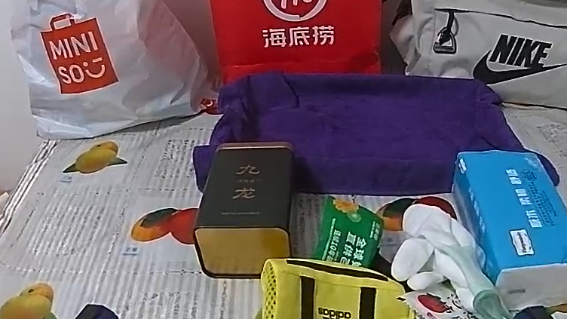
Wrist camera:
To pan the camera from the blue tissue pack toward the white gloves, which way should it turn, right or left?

left

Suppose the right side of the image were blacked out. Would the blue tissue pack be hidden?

yes

